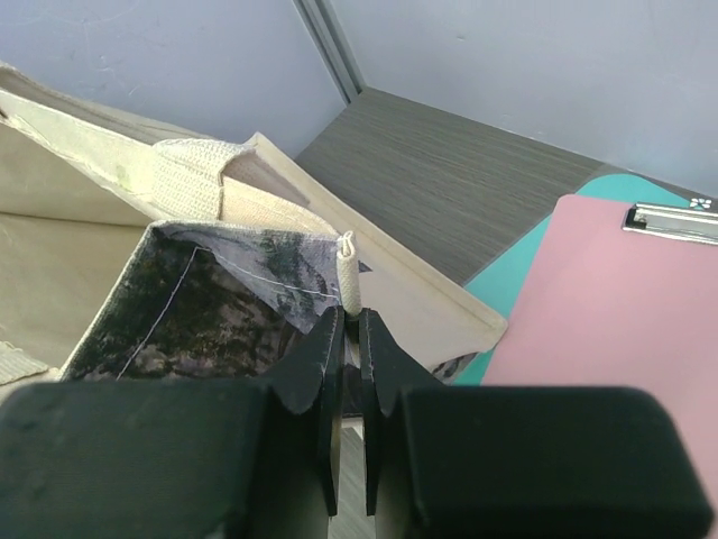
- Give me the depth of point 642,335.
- Depth: 327 millimeters.
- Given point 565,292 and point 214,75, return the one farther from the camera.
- Point 214,75 is deeper.
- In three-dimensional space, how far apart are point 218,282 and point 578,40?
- I get 336 millimeters.
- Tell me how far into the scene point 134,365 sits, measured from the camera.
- I'd say 154 millimeters.
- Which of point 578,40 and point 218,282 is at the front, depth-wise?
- Looks like point 218,282.
